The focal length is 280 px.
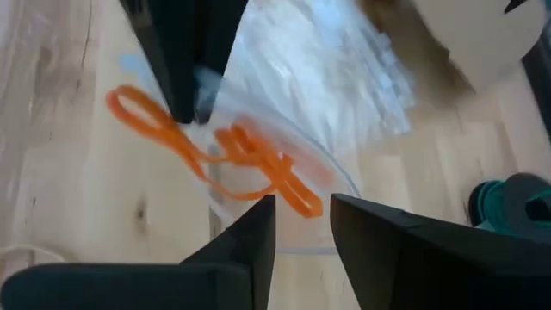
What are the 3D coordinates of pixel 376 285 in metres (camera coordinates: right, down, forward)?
(0.025, 0.032, 0.070)

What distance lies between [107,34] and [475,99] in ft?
1.22

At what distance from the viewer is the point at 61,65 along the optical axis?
0.746 ft

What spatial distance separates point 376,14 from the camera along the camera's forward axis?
11.99 inches

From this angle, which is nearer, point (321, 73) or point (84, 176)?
point (84, 176)

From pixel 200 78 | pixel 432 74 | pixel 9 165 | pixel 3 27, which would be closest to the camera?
pixel 200 78

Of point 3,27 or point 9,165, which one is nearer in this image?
point 9,165

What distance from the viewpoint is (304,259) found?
220 mm

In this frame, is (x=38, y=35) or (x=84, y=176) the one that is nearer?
(x=84, y=176)

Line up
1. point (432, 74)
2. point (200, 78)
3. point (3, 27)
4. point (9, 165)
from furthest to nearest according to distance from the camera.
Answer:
point (432, 74)
point (3, 27)
point (9, 165)
point (200, 78)

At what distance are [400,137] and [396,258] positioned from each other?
0.23 meters

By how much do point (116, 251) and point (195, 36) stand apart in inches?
6.94

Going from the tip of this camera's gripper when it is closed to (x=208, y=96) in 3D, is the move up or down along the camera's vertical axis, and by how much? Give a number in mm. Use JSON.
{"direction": "up", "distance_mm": 40}

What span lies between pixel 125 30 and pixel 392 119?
0.855 feet

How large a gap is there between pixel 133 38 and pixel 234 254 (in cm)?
25.3

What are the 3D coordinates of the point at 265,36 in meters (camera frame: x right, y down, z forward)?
(-0.011, -0.117, 0.270)

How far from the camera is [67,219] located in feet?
0.65

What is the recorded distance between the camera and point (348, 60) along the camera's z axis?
280 millimetres

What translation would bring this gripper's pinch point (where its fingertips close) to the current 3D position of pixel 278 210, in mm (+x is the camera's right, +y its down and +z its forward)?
(-10, 26, 118)

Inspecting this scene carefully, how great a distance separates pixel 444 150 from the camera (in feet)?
0.90

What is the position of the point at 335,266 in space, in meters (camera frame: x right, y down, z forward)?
(0.047, 0.088, 0.223)

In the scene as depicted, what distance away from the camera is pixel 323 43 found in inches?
11.03

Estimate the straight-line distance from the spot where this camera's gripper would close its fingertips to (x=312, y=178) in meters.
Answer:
0.13

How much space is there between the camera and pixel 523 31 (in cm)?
29.8

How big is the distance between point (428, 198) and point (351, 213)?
207mm

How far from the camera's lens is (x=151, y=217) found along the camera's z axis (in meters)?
0.21

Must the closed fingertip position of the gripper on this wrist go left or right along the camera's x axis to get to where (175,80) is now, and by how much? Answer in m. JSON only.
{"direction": "left", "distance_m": 0.045}
